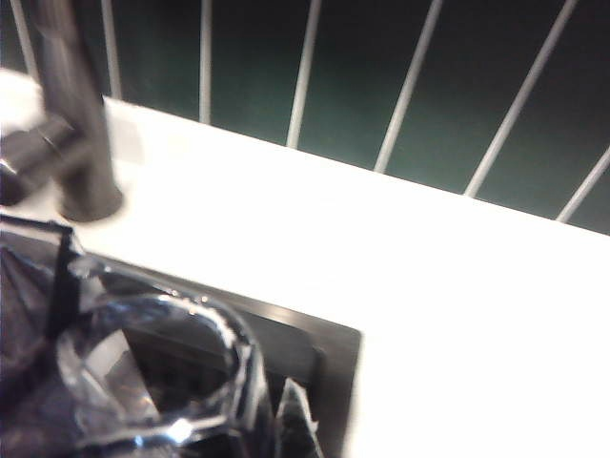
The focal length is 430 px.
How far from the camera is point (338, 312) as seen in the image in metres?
0.321

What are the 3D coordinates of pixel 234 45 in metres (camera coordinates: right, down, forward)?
(-0.056, -0.135, 0.323)

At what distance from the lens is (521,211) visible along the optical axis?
1.176 ft

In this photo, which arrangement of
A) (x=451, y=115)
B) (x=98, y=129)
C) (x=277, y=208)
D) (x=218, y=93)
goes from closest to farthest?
(x=98, y=129) → (x=451, y=115) → (x=218, y=93) → (x=277, y=208)

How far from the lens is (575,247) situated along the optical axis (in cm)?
35.1

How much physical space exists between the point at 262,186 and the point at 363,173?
8.9cm

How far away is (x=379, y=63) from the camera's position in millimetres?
309

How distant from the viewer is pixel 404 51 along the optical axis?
0.985ft

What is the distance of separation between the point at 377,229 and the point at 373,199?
32mm

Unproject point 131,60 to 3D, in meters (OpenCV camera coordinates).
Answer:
(-0.143, -0.133, 0.348)

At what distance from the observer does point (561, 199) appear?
0.344 metres

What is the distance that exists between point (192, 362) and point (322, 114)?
0.675 feet

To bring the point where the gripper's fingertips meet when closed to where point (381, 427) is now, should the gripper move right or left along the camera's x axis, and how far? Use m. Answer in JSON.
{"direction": "right", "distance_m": 0.052}

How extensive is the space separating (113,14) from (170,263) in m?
0.192

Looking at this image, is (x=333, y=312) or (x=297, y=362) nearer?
(x=297, y=362)

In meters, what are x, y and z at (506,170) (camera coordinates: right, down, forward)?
(0.153, -0.045, 0.339)

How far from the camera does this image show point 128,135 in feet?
1.241

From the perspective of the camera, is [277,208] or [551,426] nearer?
[551,426]

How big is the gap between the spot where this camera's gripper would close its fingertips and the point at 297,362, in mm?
188

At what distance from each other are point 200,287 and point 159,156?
0.465 feet

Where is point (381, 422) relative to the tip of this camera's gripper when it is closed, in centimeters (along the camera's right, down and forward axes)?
(5.2, 8.1, 17.0)

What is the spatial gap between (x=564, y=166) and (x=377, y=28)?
0.567ft

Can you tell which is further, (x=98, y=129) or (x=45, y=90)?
(x=98, y=129)

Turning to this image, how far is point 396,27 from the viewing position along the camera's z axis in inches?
11.50

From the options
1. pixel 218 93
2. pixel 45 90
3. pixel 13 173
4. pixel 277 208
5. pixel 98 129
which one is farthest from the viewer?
pixel 277 208

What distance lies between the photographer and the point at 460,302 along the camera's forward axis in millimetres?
350

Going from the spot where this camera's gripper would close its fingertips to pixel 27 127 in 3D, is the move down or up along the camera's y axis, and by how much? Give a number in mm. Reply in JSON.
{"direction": "up", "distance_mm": 98}
